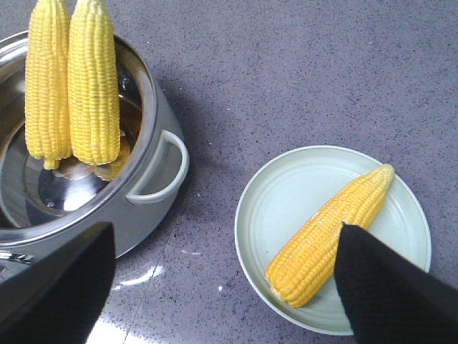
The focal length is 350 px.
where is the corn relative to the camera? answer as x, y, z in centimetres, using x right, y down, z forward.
(6.8, 10.0, 33.5)

